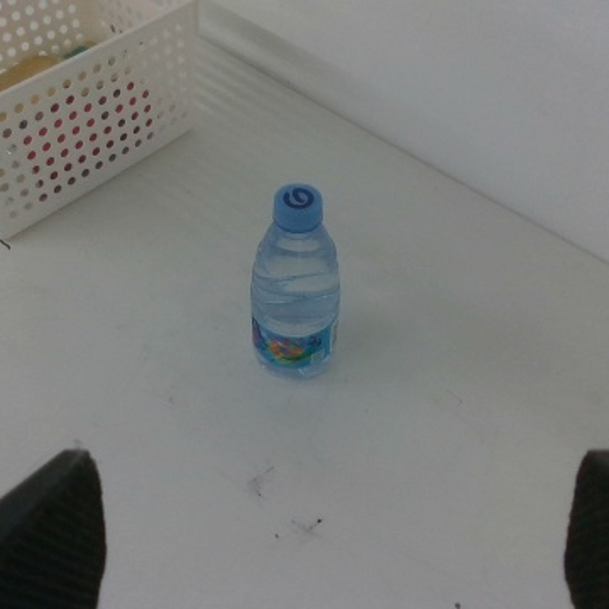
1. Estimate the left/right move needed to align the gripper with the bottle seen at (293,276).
0.008m left
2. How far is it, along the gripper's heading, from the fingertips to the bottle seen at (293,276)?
Roughly 0.376m
